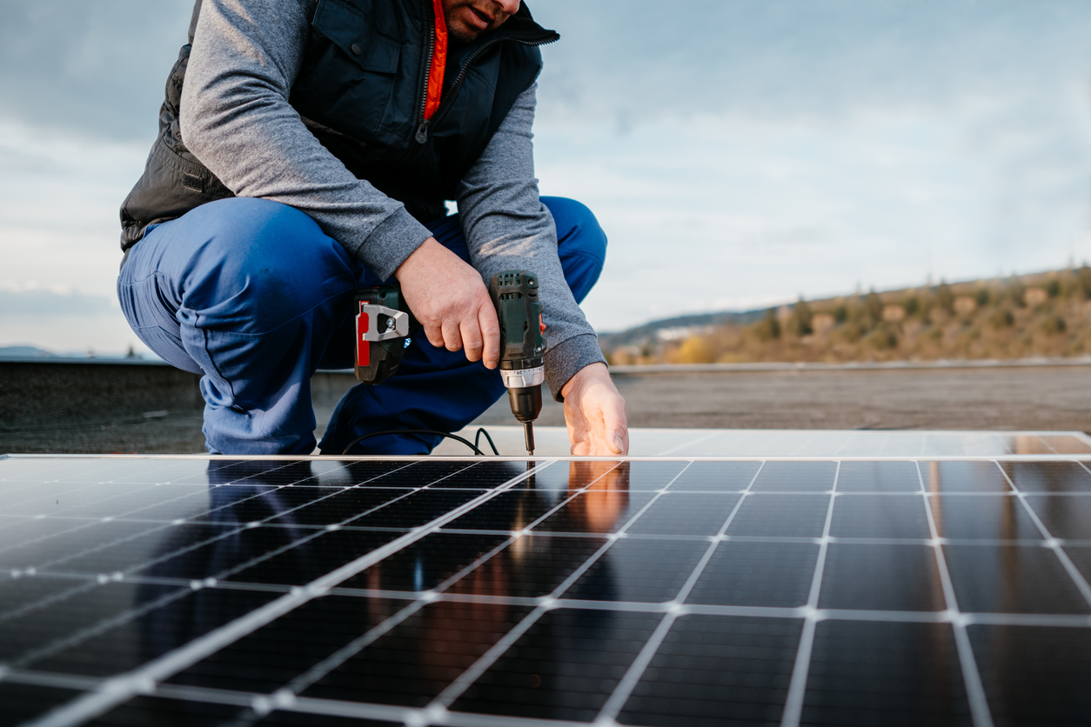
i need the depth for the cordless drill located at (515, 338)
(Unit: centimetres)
107.0 centimetres.

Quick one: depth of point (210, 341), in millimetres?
1076 millimetres.

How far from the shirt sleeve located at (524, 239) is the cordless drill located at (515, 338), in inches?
10.5 inches.

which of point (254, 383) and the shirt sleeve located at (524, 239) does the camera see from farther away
The shirt sleeve located at (524, 239).

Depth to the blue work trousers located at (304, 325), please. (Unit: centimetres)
111.2 centimetres.

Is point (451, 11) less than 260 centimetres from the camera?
Yes.

